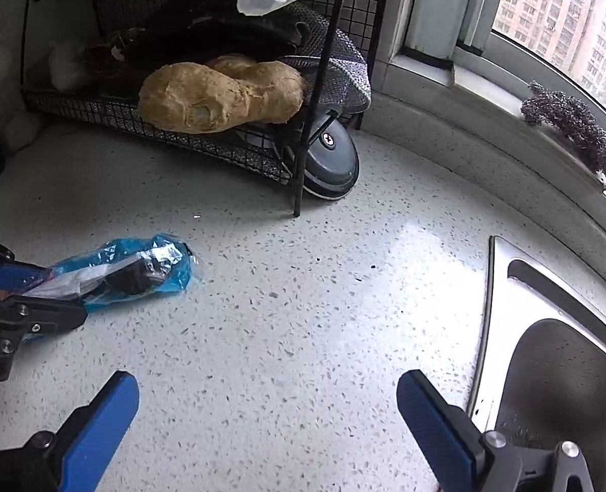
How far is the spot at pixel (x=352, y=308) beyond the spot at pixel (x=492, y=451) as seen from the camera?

roughly 10.4 centimeters

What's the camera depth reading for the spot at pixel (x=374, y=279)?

roughly 17.6 centimeters

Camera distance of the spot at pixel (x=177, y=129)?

roughly 14.8 centimeters

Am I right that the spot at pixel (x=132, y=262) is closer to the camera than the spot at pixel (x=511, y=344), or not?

yes

